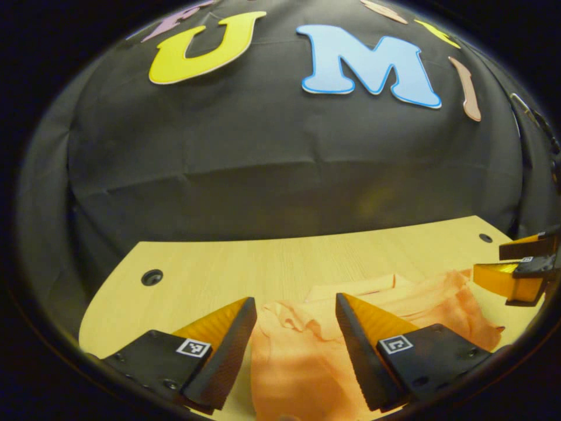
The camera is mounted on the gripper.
From where this photo was taken, how far away is the spot at pixel 299,355? Answer in a sentence.
Answer: The image puts the spot at pixel 299,355 at a depth of 16.7cm.
Work out how far the spot at pixel 261,142 is from the camera's viewpoint. Answer in a sentence.
Answer: From the look of it, the spot at pixel 261,142 is 38.5cm from the camera.
What's the depth to the spot at pixel 406,138? Answer in a sentence.
Answer: The spot at pixel 406,138 lies at roughly 35.3cm from the camera.
Please estimate how far the spot at pixel 443,184 lies from the spot at pixel 398,134. Answer in a sentence.
Answer: The real-world distance between the spot at pixel 443,184 and the spot at pixel 398,134 is approximately 24.1cm.
